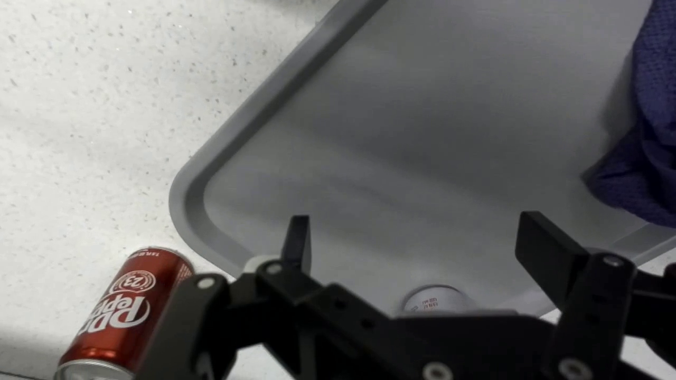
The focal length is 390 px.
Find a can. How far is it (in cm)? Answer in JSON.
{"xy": [437, 298], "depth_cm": 32.7}
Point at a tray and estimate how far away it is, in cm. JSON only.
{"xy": [430, 123], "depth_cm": 25.7}
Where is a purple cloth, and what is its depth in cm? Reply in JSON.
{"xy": [632, 181], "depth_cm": 25.5}
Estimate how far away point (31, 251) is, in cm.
31.9
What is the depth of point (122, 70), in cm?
24.1
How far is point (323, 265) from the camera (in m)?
0.325
